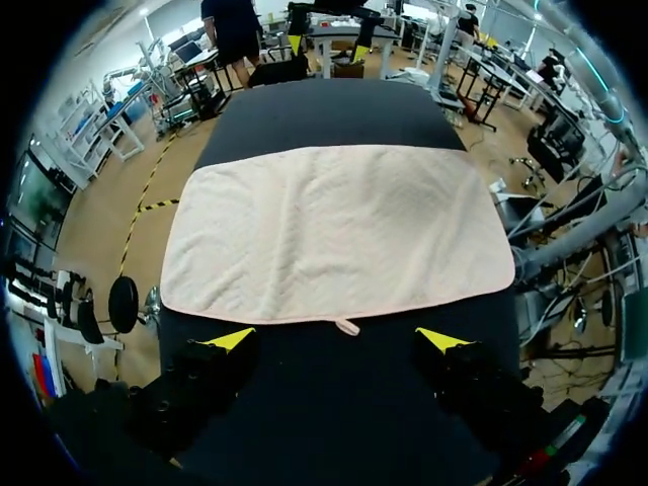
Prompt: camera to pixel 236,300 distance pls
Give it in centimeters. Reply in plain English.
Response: Seen from the camera, pixel 236,300 lies at a depth of 29.5 cm.

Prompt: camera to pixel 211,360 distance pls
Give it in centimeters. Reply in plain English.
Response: Seen from the camera, pixel 211,360 lies at a depth of 6.2 cm.

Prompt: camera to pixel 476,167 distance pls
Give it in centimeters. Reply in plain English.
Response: Seen from the camera, pixel 476,167 lies at a depth of 39.9 cm.

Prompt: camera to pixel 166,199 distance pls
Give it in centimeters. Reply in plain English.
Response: Seen from the camera, pixel 166,199 lies at a depth of 123.3 cm.

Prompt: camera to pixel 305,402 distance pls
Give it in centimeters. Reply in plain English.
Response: Seen from the camera, pixel 305,402 lies at a depth of 24.5 cm.

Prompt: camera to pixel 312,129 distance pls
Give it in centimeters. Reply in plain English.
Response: Seen from the camera, pixel 312,129 lies at a depth of 43.5 cm.

